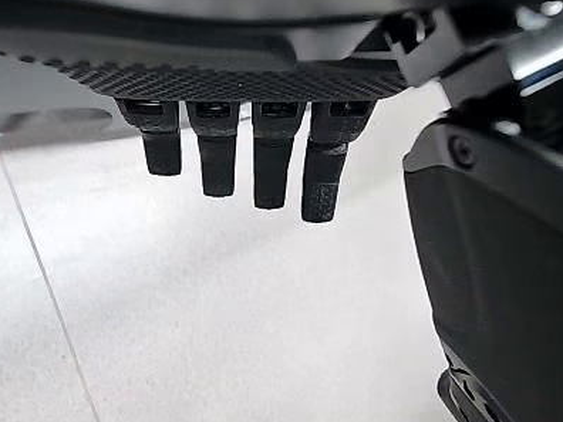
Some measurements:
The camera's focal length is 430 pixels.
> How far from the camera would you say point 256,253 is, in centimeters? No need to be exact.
roughly 82cm
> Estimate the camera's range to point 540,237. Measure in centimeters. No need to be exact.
roughly 6cm
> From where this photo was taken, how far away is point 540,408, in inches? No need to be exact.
roughly 3in
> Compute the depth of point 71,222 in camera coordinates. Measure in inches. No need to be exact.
roughly 22in
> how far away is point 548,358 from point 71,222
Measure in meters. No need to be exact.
roughly 0.59m
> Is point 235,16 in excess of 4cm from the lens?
yes
